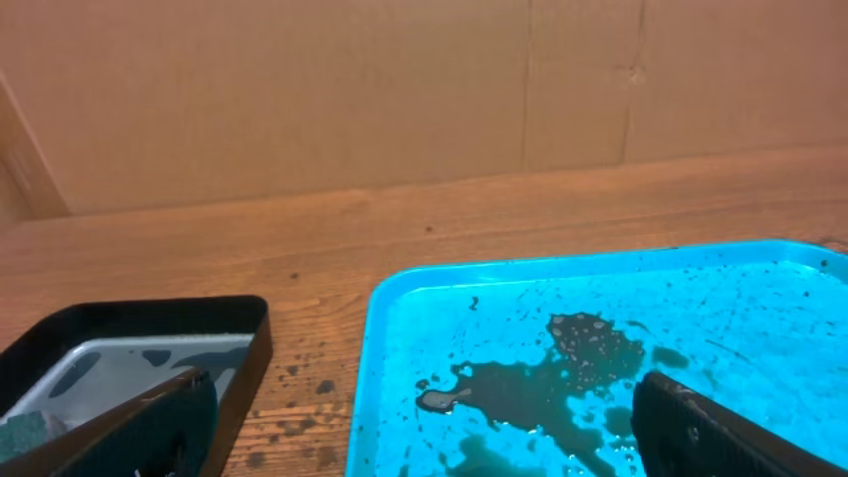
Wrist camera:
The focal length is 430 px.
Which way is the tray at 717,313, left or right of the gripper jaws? Going by the photo, right.
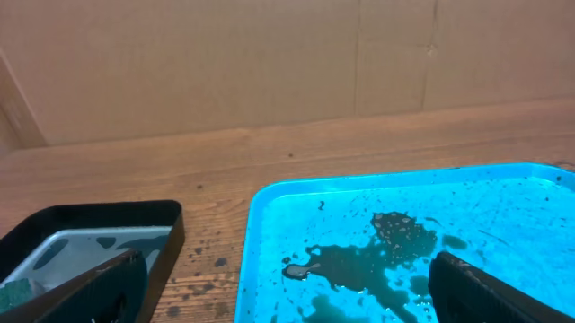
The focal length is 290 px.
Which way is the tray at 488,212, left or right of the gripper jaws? Going by the photo, right.
